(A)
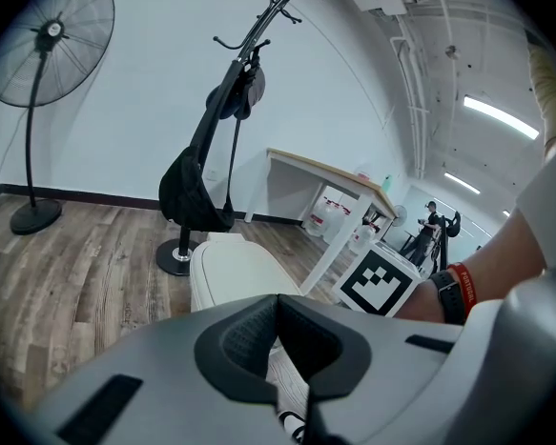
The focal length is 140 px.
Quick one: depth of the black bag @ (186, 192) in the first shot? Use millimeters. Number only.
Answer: 452
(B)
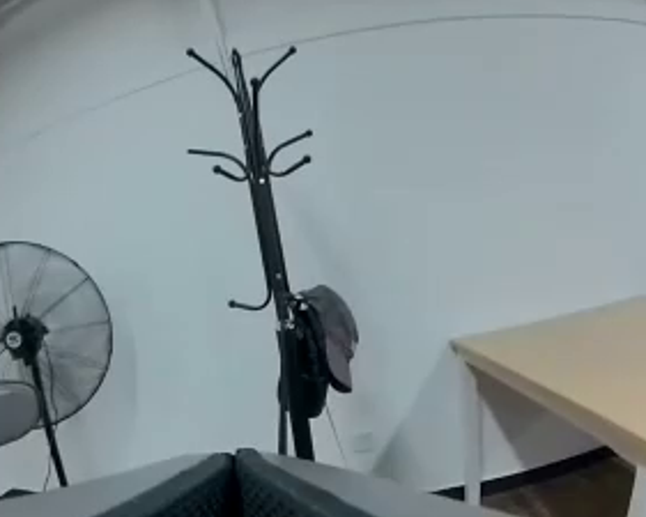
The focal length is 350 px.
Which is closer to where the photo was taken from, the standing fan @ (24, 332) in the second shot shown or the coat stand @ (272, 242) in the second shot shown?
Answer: coat stand
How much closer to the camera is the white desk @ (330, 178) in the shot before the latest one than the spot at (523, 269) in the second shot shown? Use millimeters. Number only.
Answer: 745
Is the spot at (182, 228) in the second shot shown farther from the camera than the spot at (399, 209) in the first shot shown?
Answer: no
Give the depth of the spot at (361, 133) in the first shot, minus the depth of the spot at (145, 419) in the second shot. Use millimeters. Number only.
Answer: 471
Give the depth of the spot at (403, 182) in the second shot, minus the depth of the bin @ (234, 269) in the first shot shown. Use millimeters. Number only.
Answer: 1254
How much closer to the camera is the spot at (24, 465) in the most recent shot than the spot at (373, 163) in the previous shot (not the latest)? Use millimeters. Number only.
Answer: 1157
